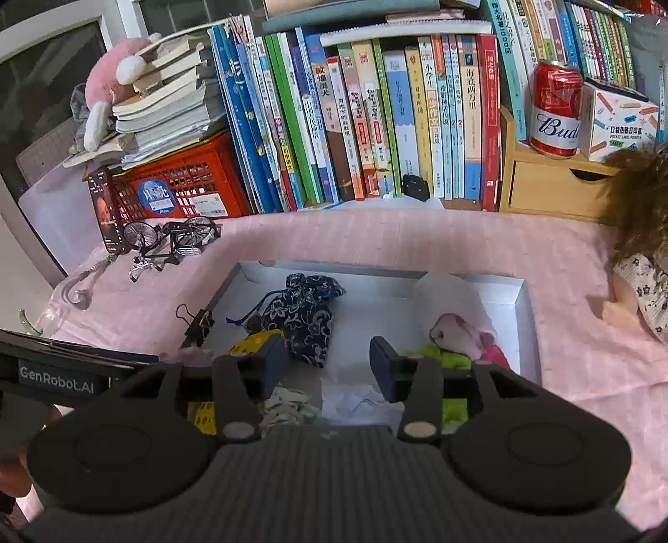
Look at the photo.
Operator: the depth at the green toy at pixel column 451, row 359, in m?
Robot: Relative to the camera, the green toy at pixel column 451, row 359 sits at a depth of 0.199 meters.
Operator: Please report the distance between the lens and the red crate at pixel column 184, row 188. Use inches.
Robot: In camera coordinates, the red crate at pixel column 184, row 188 has a depth of 18.2 inches.
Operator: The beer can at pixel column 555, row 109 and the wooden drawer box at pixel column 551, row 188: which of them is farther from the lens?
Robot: Between the beer can at pixel column 555, row 109 and the wooden drawer box at pixel column 551, row 188, the more distant from the lens is the wooden drawer box.
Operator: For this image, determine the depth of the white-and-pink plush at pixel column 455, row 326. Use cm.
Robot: Seen from the camera, the white-and-pink plush at pixel column 455, row 326 lies at a depth of 20.5 centimeters.
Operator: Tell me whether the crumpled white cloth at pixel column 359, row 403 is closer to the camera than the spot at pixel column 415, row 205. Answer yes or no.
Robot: yes
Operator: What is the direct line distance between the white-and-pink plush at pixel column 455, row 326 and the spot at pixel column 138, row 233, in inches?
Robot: From the white-and-pink plush at pixel column 455, row 326 to the spot at pixel column 138, row 233 it is 19.2 inches.
